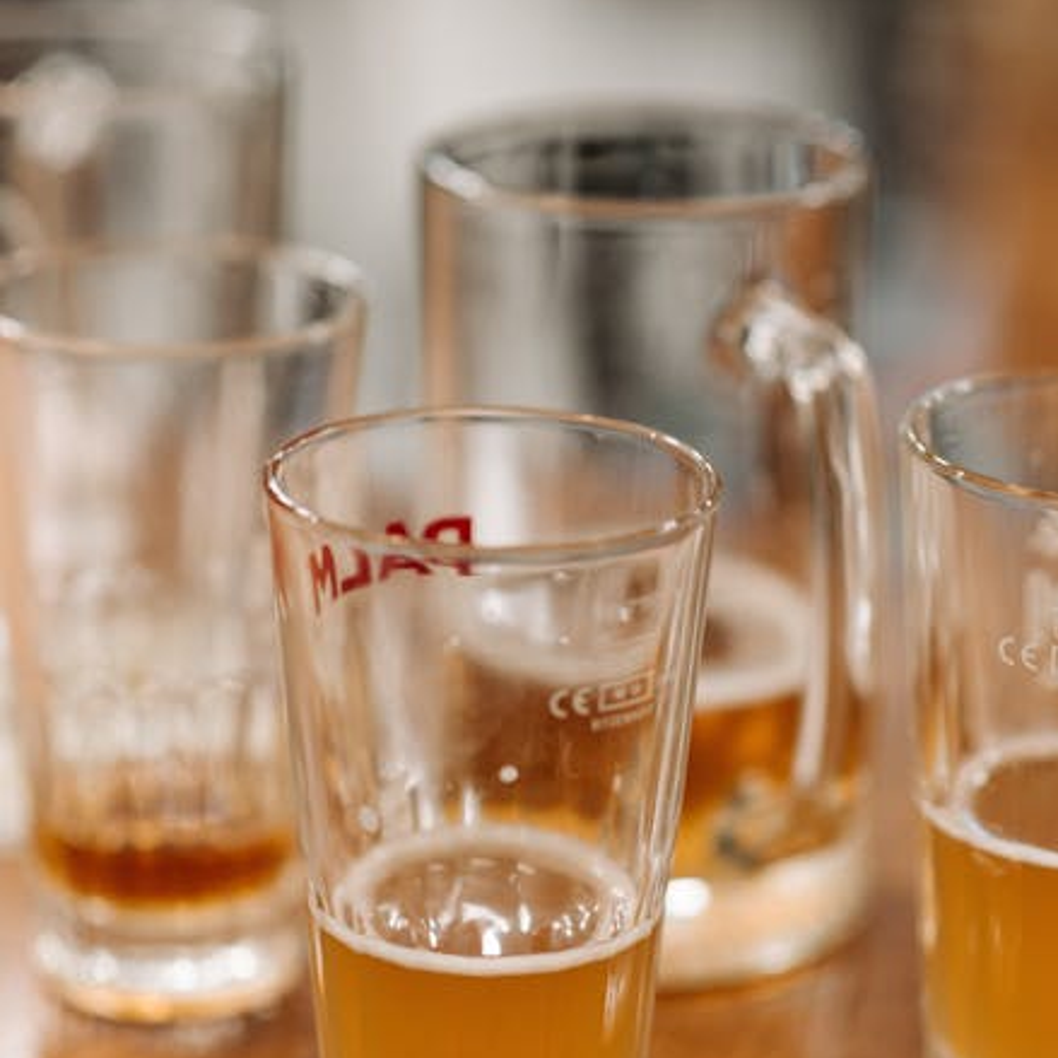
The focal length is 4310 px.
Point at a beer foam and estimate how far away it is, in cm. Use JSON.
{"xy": [473, 844], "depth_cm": 71.2}
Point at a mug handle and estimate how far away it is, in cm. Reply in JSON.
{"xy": [832, 502], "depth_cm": 82.9}
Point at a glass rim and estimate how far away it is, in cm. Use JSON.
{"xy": [516, 550], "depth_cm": 67.3}
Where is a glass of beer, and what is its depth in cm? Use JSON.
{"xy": [741, 379], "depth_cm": 84.0}
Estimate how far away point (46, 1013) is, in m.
0.794
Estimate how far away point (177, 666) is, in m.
0.807
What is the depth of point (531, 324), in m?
0.838
